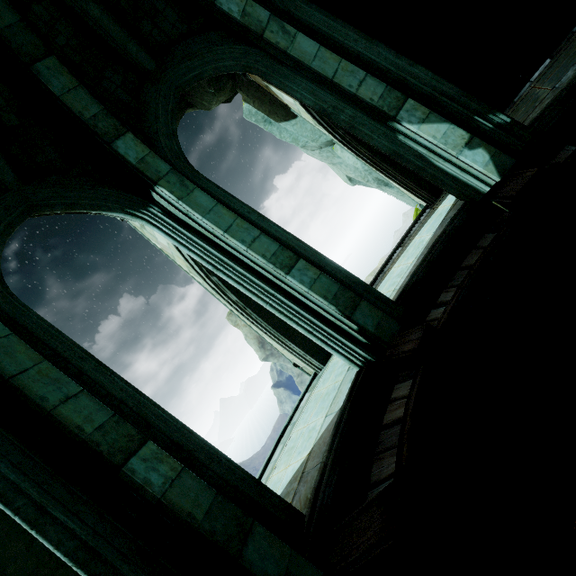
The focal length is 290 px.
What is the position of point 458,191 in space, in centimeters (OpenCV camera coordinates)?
(294, -167, 496)

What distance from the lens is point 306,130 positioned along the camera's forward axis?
8320 millimetres

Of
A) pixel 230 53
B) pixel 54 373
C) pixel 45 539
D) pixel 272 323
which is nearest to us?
pixel 45 539

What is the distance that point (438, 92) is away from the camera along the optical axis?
4613 millimetres

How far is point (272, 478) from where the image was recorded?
18.7ft

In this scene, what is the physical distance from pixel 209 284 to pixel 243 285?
273cm

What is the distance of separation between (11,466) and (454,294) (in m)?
5.45

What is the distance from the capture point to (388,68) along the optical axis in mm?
4648

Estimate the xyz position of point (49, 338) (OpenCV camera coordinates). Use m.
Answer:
(-2.66, 0.57, 3.21)

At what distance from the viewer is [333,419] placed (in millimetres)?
4527

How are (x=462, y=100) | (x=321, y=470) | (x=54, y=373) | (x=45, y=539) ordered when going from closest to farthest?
(x=45, y=539)
(x=54, y=373)
(x=321, y=470)
(x=462, y=100)

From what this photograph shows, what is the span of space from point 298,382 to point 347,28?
144 ft

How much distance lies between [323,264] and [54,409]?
12.9ft

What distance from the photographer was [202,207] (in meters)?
4.76

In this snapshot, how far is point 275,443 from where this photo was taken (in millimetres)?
7047

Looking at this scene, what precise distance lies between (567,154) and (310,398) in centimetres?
644

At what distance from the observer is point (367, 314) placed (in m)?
4.55

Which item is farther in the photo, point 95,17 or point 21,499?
point 95,17

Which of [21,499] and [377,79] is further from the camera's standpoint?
[377,79]

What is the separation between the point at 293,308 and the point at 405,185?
18.3ft

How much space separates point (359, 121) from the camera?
505 centimetres

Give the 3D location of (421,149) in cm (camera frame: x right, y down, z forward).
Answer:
(226, -233, 486)
